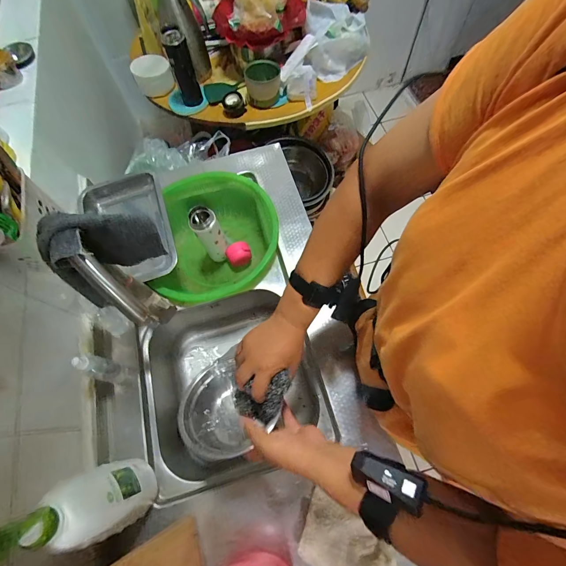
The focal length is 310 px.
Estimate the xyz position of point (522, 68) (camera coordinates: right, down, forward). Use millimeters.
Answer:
(159, -142, 203)

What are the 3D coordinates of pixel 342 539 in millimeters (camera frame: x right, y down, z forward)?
(97, 418, 499)

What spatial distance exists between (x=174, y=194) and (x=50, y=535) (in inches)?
27.69

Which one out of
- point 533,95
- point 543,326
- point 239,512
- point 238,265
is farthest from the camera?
point 238,265

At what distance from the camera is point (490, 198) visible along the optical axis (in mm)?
217

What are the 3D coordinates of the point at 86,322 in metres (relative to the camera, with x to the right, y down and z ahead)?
(-0.405, 0.082, 0.633)

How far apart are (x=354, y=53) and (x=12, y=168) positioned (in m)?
0.941

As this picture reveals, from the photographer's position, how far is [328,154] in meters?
1.458

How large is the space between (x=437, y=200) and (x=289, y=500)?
547 mm

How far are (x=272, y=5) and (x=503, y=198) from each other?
35.80 inches

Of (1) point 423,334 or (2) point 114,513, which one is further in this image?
(2) point 114,513

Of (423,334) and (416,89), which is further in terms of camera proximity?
(416,89)

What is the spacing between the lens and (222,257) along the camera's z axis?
2.731 ft

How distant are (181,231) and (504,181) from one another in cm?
79.9

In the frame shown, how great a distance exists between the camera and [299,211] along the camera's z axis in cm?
78.9

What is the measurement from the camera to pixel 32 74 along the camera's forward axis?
737 mm

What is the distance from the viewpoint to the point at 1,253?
1.496ft

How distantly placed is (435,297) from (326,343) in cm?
41.8

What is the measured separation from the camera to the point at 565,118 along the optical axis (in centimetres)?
17.9

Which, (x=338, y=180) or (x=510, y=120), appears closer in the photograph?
(x=510, y=120)

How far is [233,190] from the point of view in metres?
0.864

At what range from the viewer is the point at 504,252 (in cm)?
20.4

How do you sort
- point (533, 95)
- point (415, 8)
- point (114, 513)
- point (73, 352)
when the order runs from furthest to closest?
1. point (415, 8)
2. point (73, 352)
3. point (114, 513)
4. point (533, 95)
